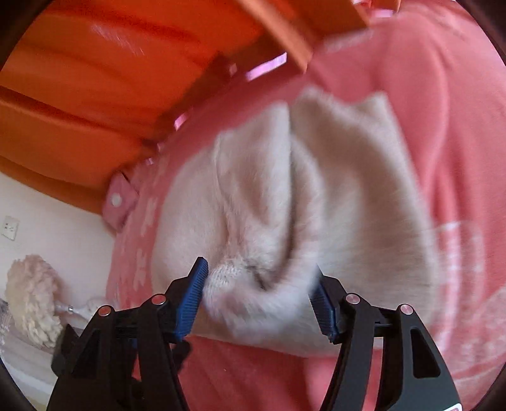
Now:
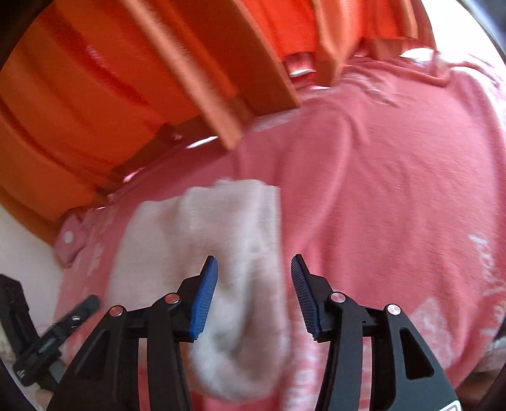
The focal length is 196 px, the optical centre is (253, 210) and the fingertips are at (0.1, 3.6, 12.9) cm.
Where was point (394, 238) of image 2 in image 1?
out of view
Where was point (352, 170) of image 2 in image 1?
[454, 93]
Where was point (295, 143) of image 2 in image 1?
[382, 59]
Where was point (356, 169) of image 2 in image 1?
[457, 93]
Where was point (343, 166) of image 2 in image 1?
[445, 87]
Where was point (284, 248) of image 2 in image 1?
[417, 167]
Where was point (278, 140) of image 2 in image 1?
[359, 57]
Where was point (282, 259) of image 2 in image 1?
[418, 181]
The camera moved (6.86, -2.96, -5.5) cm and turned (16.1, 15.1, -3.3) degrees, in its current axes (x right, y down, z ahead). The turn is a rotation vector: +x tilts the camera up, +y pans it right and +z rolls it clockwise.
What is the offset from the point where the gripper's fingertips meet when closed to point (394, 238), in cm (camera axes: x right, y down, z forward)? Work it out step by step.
In image 1: out of view, so can't triangulate
Depth ≈ 16.6 cm
Right of the camera ≈ 15.0 cm
Down from the camera ≈ 3.0 cm
Offset = (right, down, depth) − fingertips = (15.0, 3.0, 16.6) − (0.1, 3.6, 12.9) = (14.9, -0.6, 3.7) cm
Would the fingertips close on that exact spot? no
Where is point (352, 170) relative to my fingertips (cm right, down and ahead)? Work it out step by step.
In image 1: (454, 93)
Lens distortion: too large to triangulate
Depth ≈ 23.8 cm
Right of the camera ≈ 13.6 cm
Down from the camera ≈ -5.4 cm
Offset = (right, down, depth) − fingertips = (13.6, -5.4, 23.8) − (0.1, 3.6, 12.9) = (13.5, -9.0, 10.9) cm
Would the fingertips close on that exact spot? no
